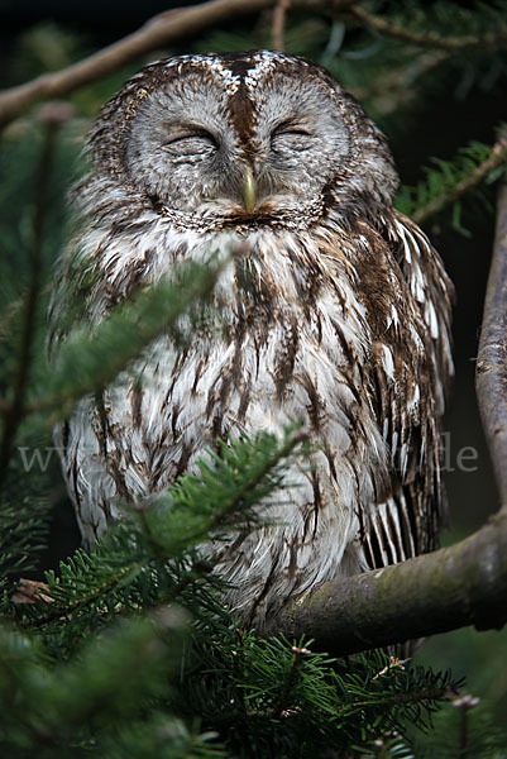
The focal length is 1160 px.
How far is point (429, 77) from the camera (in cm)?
81.5
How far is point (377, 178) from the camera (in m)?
0.650
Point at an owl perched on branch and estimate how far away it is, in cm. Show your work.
Position in the image: (276, 304)
Edges: (205, 56), (326, 577)
Size in pixels = sqrt((326 - 205)**2 + (577 - 56)**2) = 535 px
True size ~ 27.7 cm
Depth = focal length * true size / size in pixels = 1160 * 27.7 / 535 = 60.1 cm
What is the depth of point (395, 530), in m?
0.624
